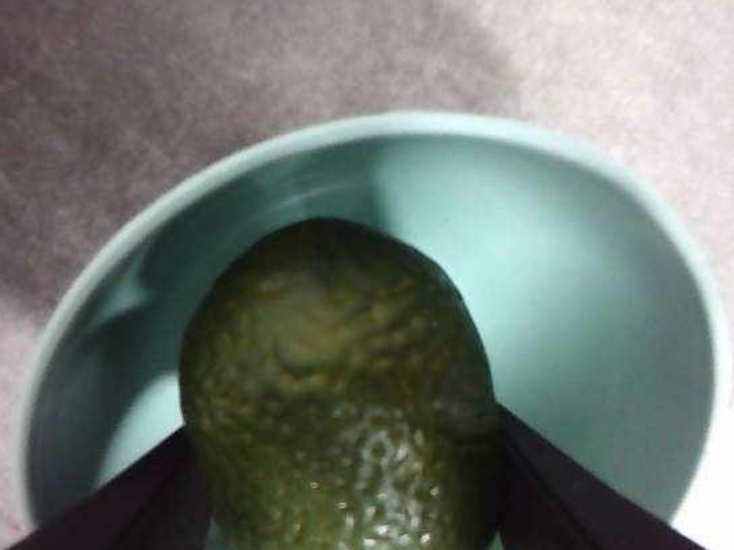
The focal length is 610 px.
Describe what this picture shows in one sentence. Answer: A dark green, bumpy-skinned avocado is held over a light teal bowl that rests on a greyish surface, with dark gripper fingers at the bottom edge.
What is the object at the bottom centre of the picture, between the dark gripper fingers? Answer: It is an avocado.
Depth comparison between the spot at x=404, y=482 and the spot at x=12, y=98: which is farther? Answer: The spot at x=12, y=98, by depth.
Where along the depth axis is the spot at x=387, y=230, counting from the camera? Answer: Maybe 14.8 centimeters.
How much distance separates the camera from the avocado at x=338, y=409? Answer: The camera is 8.5 centimeters from the avocado at x=338, y=409.
